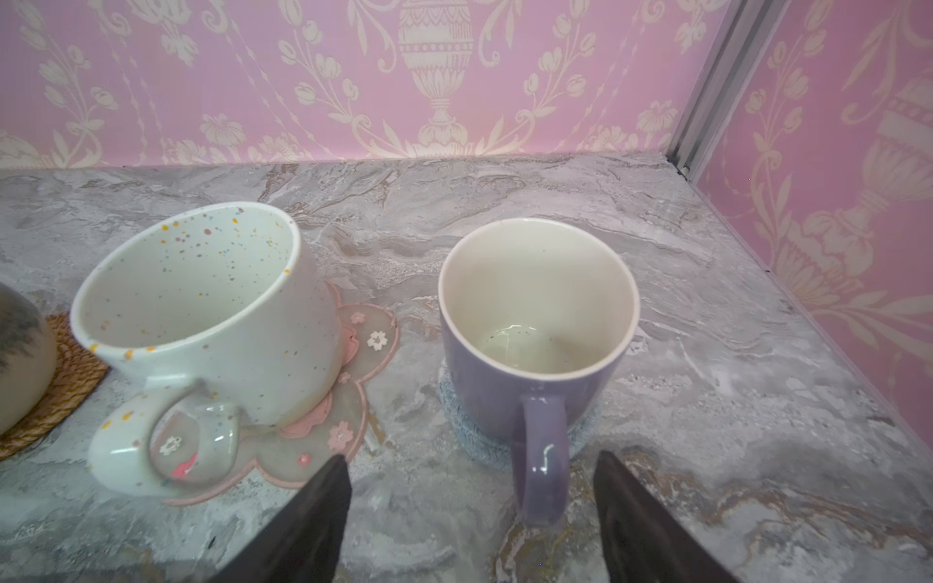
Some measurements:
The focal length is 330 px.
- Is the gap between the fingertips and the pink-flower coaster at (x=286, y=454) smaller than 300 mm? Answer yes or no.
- yes
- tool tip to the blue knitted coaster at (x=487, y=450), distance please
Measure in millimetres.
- approx 95 mm
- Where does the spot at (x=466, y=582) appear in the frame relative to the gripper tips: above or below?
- In the frame, the spot at (x=466, y=582) is below the gripper tips.
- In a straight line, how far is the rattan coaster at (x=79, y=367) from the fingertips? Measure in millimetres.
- I estimate 291 mm.
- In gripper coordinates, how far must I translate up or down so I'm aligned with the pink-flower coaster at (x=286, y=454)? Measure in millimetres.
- The gripper should go 76 mm down.
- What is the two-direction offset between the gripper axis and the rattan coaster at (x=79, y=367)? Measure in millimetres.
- Move 264 mm left and 57 mm down.
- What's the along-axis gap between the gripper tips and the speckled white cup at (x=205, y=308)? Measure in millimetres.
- 107 mm ahead.
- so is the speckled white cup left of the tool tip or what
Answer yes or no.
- yes
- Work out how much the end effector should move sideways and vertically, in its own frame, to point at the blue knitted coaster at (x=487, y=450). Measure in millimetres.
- You'd move 10 mm right and 70 mm down.
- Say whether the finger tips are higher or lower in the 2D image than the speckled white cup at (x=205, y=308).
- The finger tips are lower in the 2D image.
